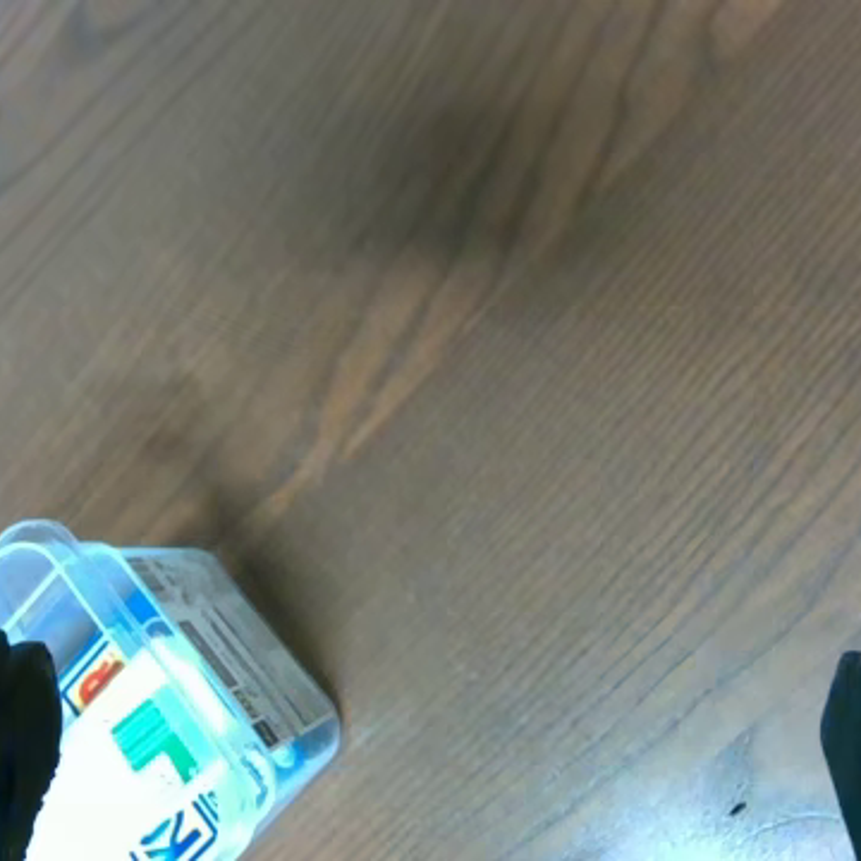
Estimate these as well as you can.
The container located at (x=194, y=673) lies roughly 210 mm from the fingertips.
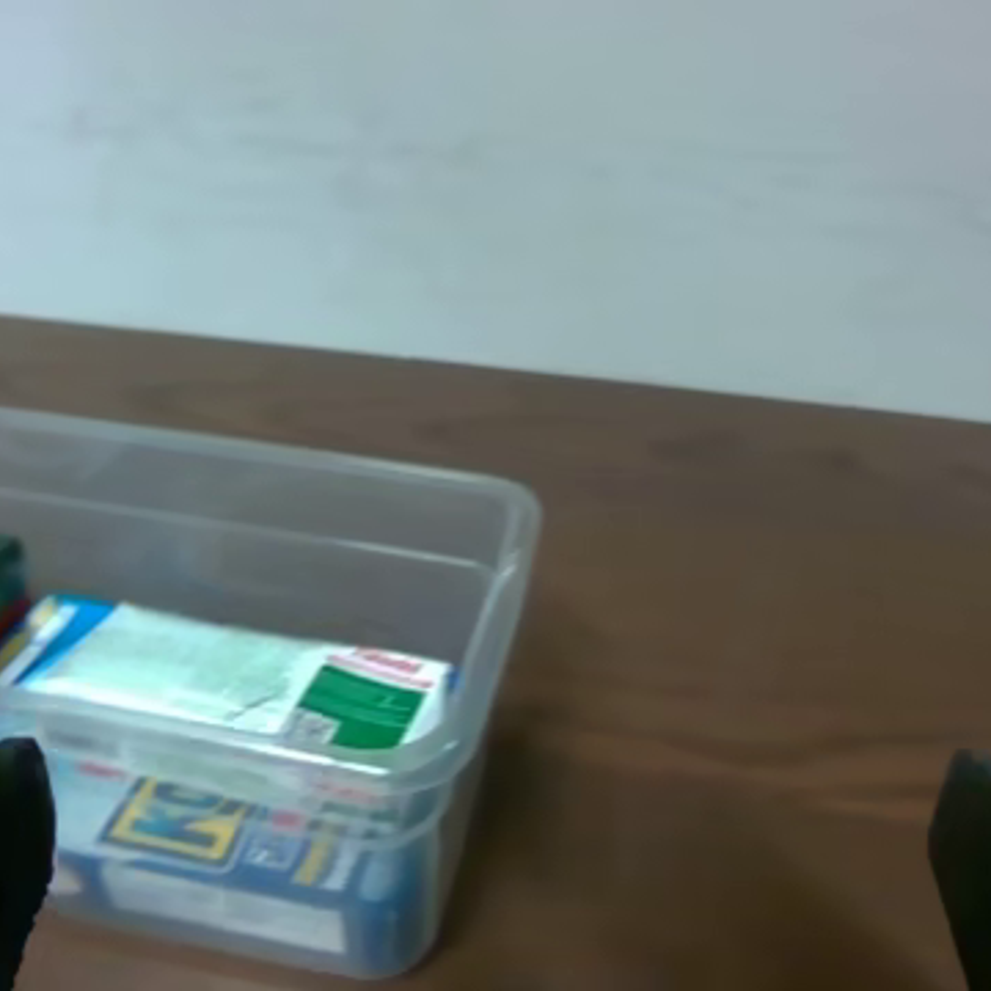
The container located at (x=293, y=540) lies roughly 239 mm from the fingertips.
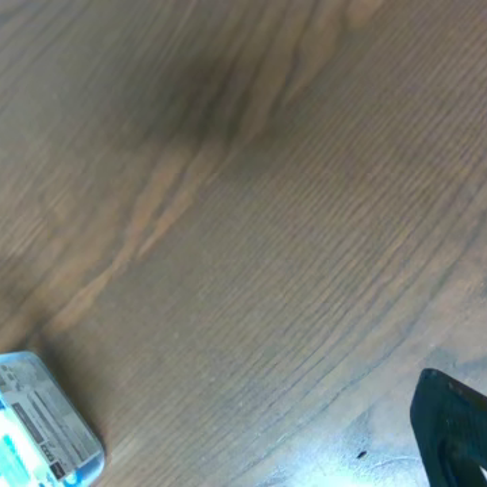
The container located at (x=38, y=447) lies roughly 227 mm from the fingertips.
